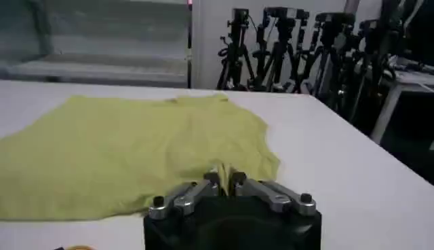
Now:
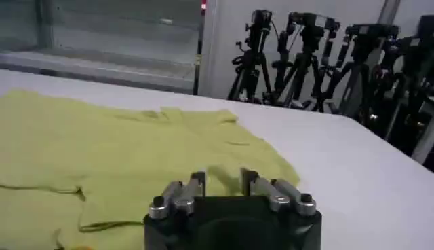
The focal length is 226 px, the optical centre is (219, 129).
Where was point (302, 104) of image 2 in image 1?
[282, 87]
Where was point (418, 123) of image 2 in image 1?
[378, 94]
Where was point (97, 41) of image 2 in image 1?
[94, 45]
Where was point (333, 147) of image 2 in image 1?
[292, 118]
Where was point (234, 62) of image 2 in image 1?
[220, 54]
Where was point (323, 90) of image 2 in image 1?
[299, 72]
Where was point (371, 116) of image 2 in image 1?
[339, 92]
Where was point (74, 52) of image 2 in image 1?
[76, 57]
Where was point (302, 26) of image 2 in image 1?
[276, 18]
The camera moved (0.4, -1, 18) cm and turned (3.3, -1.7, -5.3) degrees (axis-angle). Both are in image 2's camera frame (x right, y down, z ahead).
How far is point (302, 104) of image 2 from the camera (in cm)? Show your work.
In image 1: (282, 87)
Lens distortion: small
Without the rotation = (282, 87) rotated by (-3.3, 1.7, 5.3) degrees = (292, 106)
Disparity in x = 292 − 302 = -10 px
Pixels from centre = 292 − 219 = 73 px
Depth = (focal length × move right − pixels from centre × move ahead) / disparity = (226 × 0.4 − 73 × 18) / (-10) = (90.4 − 1314) / (-10) = -1223.6 / (-10) = 122.4 cm
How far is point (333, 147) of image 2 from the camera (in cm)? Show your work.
In image 1: (292, 118)
Lens distortion: small
Without the rotation = (292, 118) rotated by (-3.3, 1.7, 5.3) degrees = (300, 138)
Disparity in x = 300 − 333 = -33 px
Pixels from centre = 300 − 219 = 81 px
Depth = (focal length × move right − pixels from centre × move ahead) / disparity = (226 × 0.4 − 81 × 18) / (-33) = (90.4 − 1458) / (-33) = -1367.6 / (-33) = 41.4 cm
